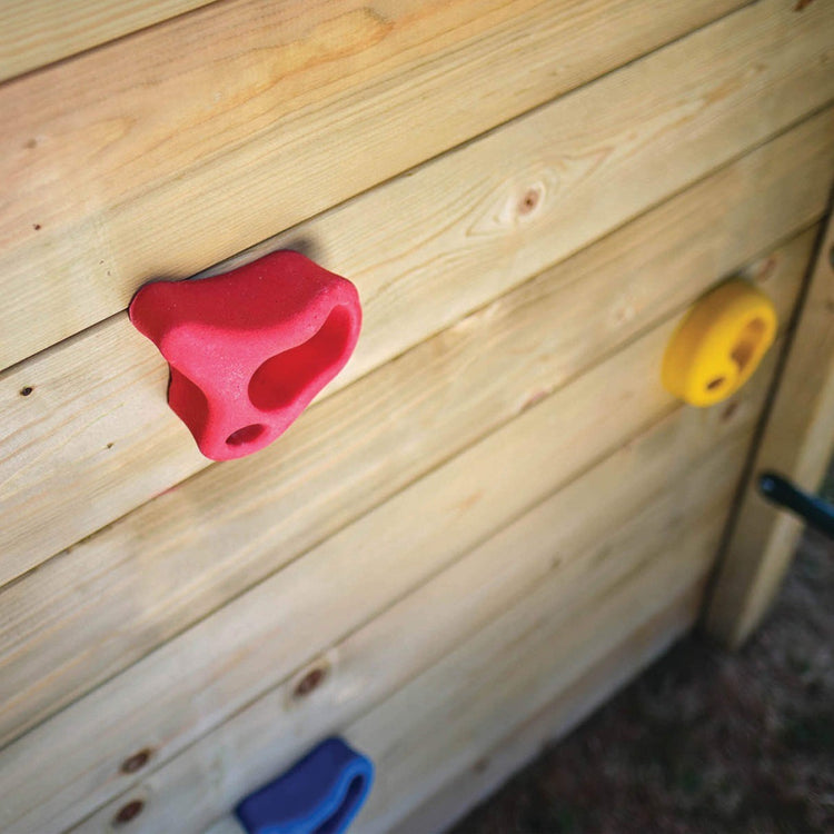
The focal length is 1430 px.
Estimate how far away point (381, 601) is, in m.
1.050
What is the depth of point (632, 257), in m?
0.994
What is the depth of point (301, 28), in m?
0.719
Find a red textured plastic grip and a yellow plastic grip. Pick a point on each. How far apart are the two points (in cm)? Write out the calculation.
Red textured plastic grip: pixel (249, 347), depth ≈ 72.8 cm
Yellow plastic grip: pixel (718, 344), depth ≈ 108.2 cm
Offset in the image plane ≈ 31.4 cm
Depth offset = 108.2 − 72.8 = 35.4 cm
Total distance = √(offset in the image plane² + depth offset²) = √(31.4² + 35.4²) = 47.3 cm
